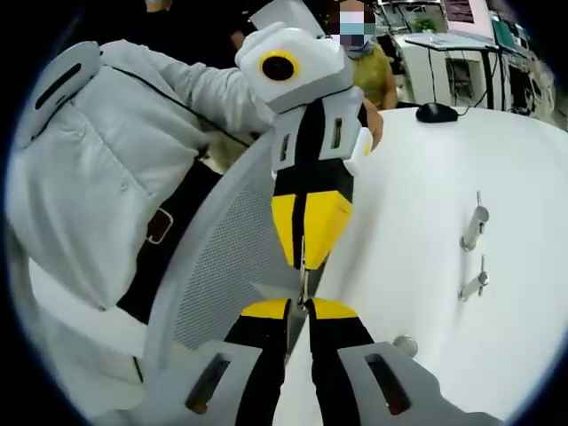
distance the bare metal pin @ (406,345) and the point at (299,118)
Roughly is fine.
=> 25 cm.
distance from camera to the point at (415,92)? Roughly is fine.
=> 128 cm.
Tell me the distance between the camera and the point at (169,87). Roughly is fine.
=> 19 cm.
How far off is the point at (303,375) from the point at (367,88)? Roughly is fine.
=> 103 cm.
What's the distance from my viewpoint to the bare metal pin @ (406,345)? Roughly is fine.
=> 14 cm.
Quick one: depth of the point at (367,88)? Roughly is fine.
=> 70 cm.
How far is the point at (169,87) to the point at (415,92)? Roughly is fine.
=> 207 cm.
